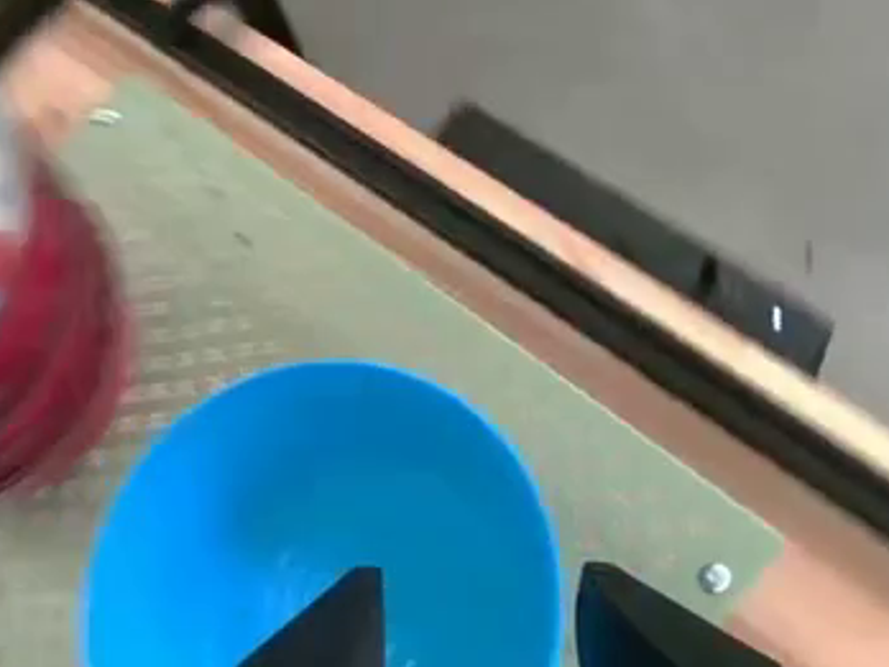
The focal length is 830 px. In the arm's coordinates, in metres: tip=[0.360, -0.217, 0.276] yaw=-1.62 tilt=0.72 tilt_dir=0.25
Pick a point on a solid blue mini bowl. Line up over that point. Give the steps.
Solid blue mini bowl: at (330, 471)
Where the gripper would land: (556, 661)
Offset right in the image: about -0.063 m
Offset up in the image: about 0.056 m
Image right, in the arm's axes = (cos(yaw), sin(yaw)) = (cos(-1.62), sin(-1.62)) = (-0.049, -0.999)
Image up, in the arm's axes = (-sin(yaw), cos(yaw)) = (0.999, -0.049)
Move = offset right * image right + offset up * image up = -0.063 * (-0.049, -0.999) + 0.056 * (0.999, -0.049) = (0.059, 0.060) m
Target = tip + move = (0.360, -0.217) + (0.059, 0.060) = (0.419, -0.157) m
Length of the move = sqrt(0.059^2 + 0.060^2) = 0.084 m
Already lined up (within 0.02 m)? 0.084 >= 0.02, so no
